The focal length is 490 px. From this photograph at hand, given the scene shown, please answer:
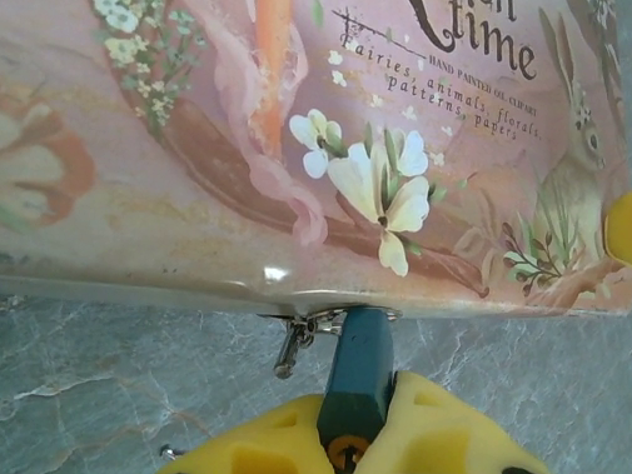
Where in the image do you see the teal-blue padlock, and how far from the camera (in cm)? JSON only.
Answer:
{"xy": [359, 365], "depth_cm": 8.2}

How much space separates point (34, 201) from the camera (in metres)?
0.064

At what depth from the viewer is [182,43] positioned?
7.7cm

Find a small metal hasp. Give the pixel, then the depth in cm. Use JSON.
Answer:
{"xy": [308, 328], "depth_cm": 10.3}

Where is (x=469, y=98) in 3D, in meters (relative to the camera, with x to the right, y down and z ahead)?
(0.037, -0.033, 0.116)

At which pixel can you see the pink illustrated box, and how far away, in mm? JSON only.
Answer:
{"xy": [260, 118], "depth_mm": 83}

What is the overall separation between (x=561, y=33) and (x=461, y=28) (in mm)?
50

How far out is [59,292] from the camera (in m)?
0.075

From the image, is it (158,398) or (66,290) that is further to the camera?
(158,398)

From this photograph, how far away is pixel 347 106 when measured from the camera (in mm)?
94

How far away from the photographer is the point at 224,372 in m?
0.164

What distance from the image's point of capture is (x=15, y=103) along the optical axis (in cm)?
6.4

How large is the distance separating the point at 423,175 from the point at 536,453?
0.225 m

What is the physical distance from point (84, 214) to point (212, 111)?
0.99 inches

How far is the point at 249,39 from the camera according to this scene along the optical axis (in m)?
0.084

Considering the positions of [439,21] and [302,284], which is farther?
[439,21]

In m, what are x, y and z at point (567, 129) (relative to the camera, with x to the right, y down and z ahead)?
(0.076, -0.033, 0.144)

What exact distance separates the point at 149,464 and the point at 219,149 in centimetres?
11.2

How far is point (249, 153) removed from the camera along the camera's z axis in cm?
8.1

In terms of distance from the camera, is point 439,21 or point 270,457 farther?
point 439,21
